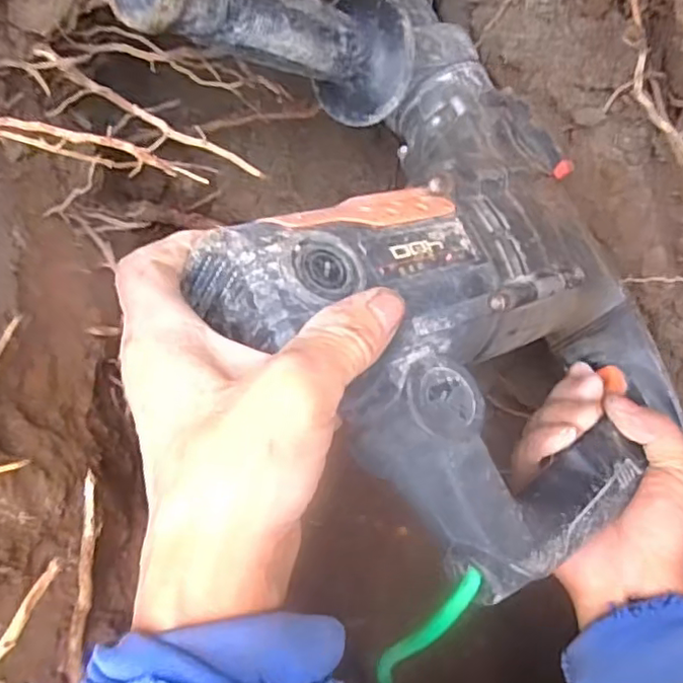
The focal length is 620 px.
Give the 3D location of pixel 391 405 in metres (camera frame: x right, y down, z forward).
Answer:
(0.021, 0.027, 0.248)

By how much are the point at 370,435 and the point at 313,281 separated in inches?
2.95

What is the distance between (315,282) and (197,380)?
54 millimetres

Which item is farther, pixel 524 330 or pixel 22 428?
pixel 524 330

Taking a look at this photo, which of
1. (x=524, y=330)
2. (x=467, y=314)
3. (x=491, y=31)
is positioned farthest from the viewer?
(x=491, y=31)

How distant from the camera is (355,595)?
19.79 inches

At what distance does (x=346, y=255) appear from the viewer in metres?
0.237

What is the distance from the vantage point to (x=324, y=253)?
0.763 ft

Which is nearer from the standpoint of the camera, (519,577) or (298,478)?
(298,478)

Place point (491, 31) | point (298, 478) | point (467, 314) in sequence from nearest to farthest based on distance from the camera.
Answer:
point (298, 478), point (467, 314), point (491, 31)

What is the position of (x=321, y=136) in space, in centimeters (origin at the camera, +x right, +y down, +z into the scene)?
(-1.2, -16.1, 51.4)

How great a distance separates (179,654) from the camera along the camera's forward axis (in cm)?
16.6

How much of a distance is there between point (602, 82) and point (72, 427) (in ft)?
1.110

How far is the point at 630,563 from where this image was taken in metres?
0.278

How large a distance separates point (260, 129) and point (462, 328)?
0.308 m

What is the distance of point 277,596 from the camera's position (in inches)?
7.63

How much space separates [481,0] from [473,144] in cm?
12.7

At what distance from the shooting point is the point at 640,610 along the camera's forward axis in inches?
10.35

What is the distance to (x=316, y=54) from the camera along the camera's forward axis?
0.297m

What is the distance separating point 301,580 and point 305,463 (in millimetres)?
349

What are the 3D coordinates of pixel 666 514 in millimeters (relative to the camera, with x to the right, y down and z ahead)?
(159, 85, 278)

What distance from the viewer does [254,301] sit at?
0.225m

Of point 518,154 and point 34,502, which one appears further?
point 518,154
